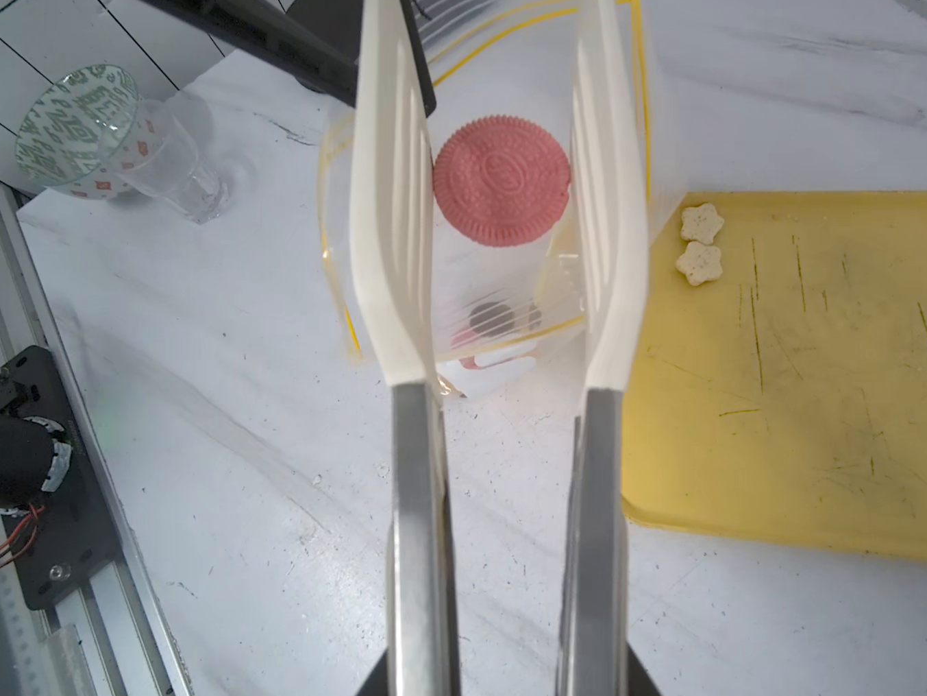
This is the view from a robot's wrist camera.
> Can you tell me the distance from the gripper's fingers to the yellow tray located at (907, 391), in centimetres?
31.8 centimetres
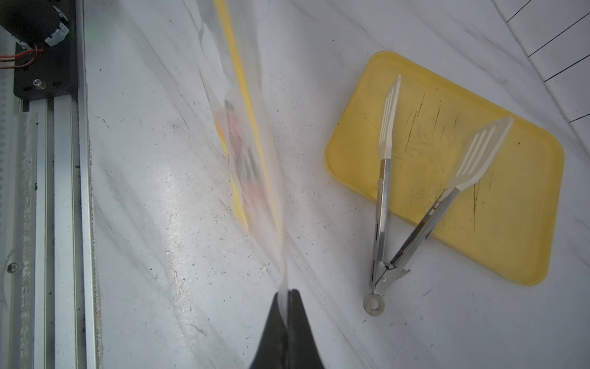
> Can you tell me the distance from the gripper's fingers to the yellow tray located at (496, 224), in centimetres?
34.0 centimetres
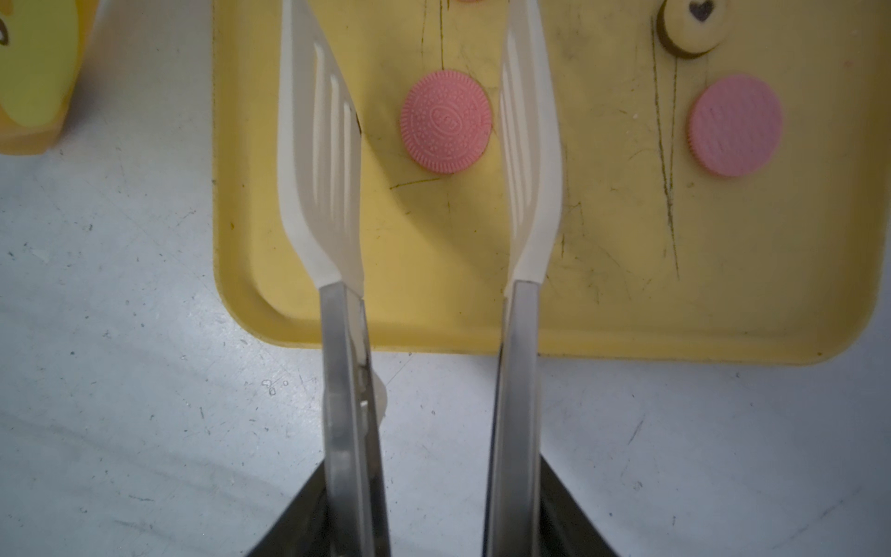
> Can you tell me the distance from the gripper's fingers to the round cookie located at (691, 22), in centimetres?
20.5 centimetres
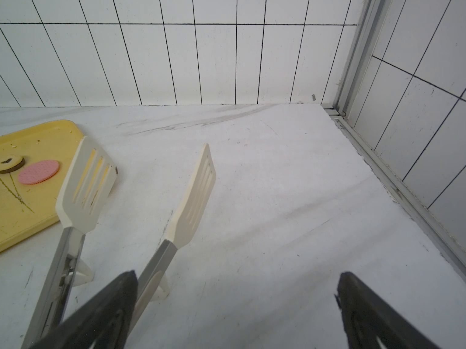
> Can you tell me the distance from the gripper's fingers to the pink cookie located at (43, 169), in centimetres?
32.0 centimetres
